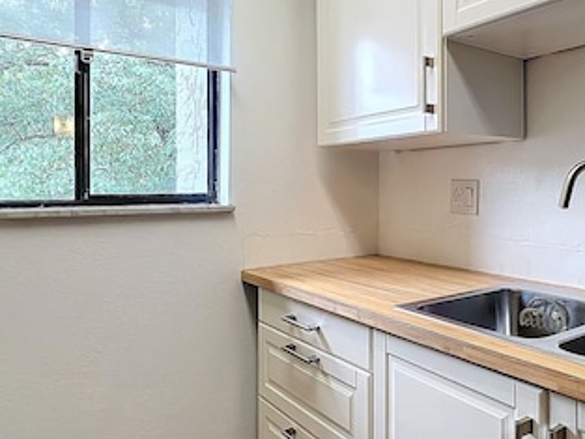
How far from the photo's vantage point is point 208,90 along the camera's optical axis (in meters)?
1.86

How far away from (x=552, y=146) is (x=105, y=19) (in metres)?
1.43

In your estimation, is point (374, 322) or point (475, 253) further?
point (475, 253)

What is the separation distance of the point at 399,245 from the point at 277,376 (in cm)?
72

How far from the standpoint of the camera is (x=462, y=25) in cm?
129

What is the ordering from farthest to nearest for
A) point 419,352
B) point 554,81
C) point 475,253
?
point 475,253 → point 554,81 → point 419,352

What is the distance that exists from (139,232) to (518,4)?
1301mm

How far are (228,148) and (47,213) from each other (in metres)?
0.61

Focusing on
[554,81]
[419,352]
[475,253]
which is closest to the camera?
[419,352]

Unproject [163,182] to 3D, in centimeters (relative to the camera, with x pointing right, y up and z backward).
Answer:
(-43, 13, -180)

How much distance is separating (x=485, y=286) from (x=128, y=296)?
3.68ft

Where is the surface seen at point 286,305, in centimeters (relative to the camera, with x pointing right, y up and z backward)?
(-1, -28, -168)

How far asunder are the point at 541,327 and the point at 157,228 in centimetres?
123

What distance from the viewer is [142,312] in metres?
1.72

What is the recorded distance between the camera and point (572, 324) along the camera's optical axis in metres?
1.33

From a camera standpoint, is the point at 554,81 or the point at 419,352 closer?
the point at 419,352

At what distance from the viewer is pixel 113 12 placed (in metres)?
1.61

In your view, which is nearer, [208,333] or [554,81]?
[554,81]

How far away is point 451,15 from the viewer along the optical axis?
1318mm

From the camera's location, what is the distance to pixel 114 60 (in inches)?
66.2

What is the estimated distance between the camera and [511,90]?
4.94 feet

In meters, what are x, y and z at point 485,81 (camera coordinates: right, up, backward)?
(0.59, 0.42, -1.46)

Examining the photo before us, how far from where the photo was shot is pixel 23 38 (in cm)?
147
